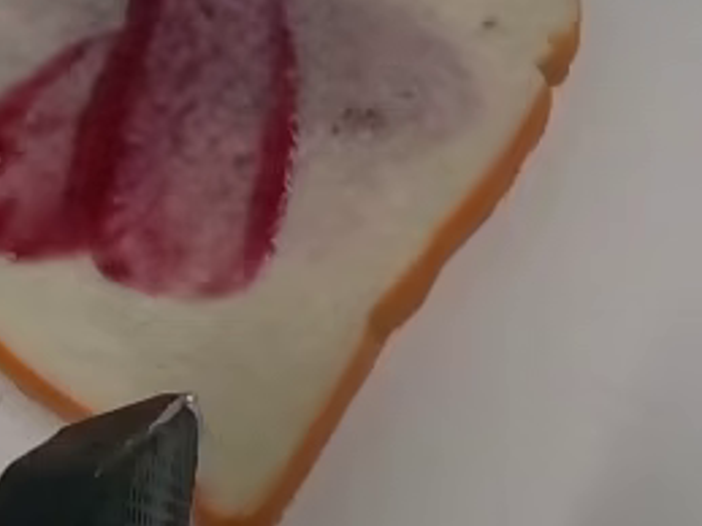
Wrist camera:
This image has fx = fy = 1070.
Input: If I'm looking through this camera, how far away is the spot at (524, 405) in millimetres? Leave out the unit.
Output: 169
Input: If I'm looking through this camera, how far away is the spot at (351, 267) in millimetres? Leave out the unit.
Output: 174
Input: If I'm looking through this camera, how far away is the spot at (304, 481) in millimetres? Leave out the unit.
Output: 160
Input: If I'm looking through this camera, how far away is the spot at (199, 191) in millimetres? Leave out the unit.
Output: 178
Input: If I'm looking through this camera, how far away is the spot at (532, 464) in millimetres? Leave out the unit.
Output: 163
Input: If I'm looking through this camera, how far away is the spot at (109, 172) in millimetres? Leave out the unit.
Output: 177
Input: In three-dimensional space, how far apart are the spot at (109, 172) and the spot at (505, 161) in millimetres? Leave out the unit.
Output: 66
